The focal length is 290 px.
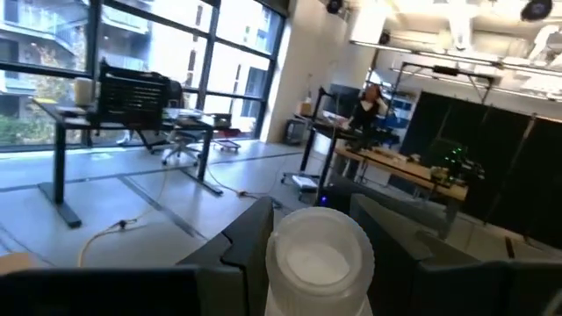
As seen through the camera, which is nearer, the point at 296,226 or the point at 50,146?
the point at 296,226

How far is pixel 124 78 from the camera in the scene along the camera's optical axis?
208.1 cm

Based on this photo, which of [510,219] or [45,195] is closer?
[45,195]

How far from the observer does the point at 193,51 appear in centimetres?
412.3

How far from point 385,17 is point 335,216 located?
19.067 ft

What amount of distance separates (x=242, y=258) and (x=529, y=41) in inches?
206.48

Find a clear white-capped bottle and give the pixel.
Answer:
[320,258]

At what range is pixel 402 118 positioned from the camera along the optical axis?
131.54 inches

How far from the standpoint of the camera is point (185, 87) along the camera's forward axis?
4.199 m

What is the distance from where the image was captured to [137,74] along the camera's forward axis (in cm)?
217.4

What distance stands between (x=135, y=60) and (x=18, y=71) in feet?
3.805

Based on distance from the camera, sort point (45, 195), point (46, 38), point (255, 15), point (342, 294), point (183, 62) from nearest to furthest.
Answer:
point (342, 294), point (45, 195), point (46, 38), point (183, 62), point (255, 15)

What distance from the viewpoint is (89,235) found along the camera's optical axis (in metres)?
2.043

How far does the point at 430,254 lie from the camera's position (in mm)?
62

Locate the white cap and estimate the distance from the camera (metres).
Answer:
(318, 236), 0.082 metres

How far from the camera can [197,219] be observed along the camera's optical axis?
101.79 inches

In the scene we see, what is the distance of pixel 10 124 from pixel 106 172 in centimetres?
98.1

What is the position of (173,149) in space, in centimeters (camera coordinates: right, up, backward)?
(-152.5, 11.2, -382.0)

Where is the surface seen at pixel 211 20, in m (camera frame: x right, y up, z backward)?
(-1.113, 2.024, -4.169)
